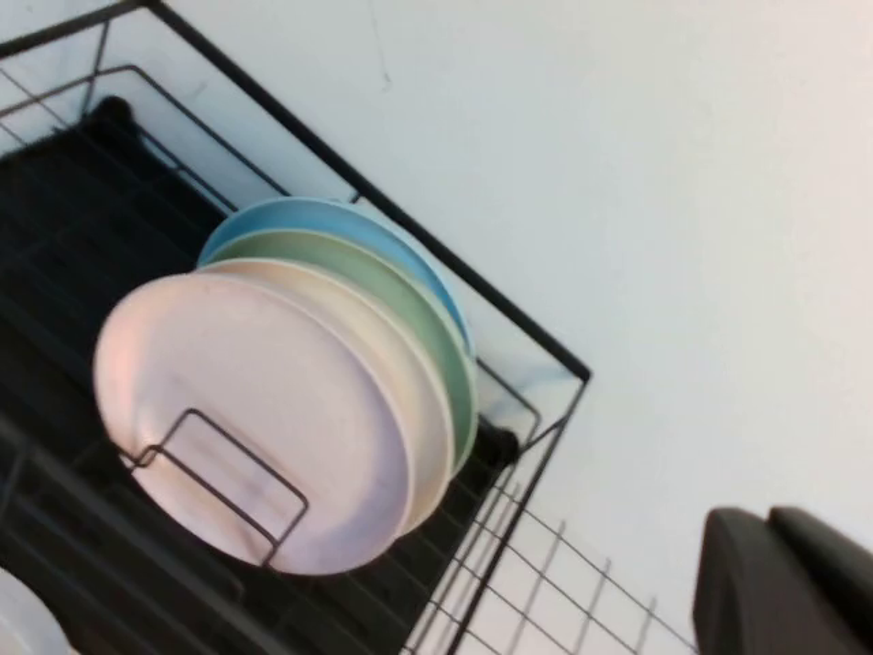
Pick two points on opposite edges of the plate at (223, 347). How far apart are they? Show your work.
Real size: about 18.8 cm
Edges: (126, 298), (380, 551)
Apparent size = sqrt((380 - 126)^2 + (551 - 298)^2) = 359 px
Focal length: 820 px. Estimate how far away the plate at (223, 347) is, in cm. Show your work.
Depth = focal length * real size / apparent size = 820 * 18.8 / 359 = 42.9 cm
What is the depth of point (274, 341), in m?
0.390
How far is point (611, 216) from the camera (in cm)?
49.3
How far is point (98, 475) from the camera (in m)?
0.453
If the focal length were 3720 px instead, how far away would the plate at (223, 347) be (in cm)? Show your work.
Depth = focal length * real size / apparent size = 3720 * 18.8 / 359 = 194.8 cm
